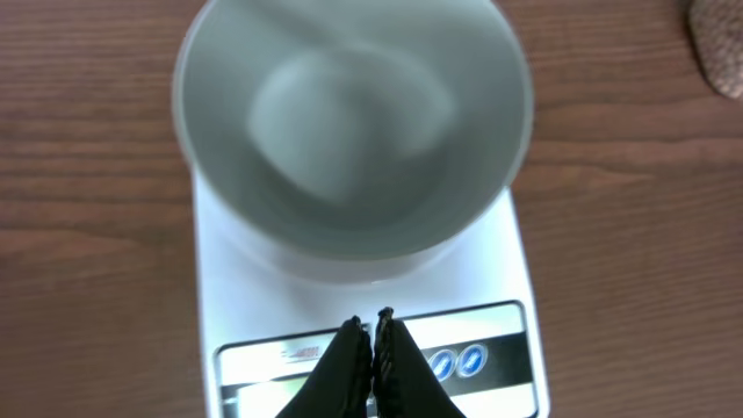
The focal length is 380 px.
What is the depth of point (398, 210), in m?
0.16
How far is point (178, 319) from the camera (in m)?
0.18
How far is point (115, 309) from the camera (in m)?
0.18
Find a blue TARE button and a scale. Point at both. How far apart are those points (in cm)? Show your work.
Blue TARE button: at (473, 358), depth ≈ 17.3 cm
Scale: at (280, 296), depth ≈ 16.8 cm
Difference across the image ≈ 9.2 cm
Depth difference = 17.3 − 16.8 = 0.5 cm
Total distance = √(difference across the image² + depth difference²) = √(9.2² + 0.5²) = 9.2 cm
